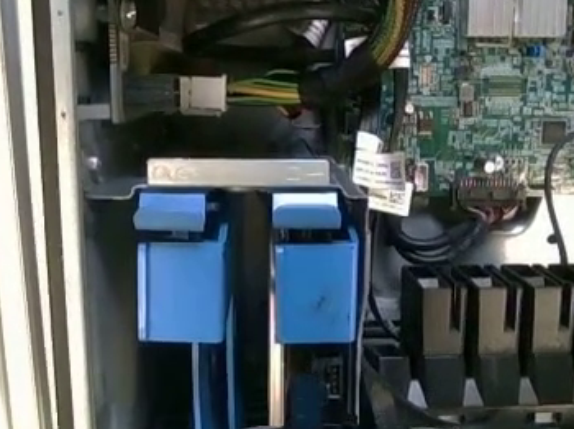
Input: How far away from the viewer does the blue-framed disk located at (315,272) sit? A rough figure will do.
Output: It's about 163 mm away.
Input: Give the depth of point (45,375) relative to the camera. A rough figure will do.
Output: I'd say 342 mm.
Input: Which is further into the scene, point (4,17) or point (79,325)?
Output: Point (4,17) is farther.
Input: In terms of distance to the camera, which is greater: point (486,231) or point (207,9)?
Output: Point (486,231), by depth.
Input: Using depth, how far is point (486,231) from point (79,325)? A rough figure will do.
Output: It's about 221 mm.
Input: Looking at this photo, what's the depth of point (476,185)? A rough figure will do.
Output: Maybe 301 mm.
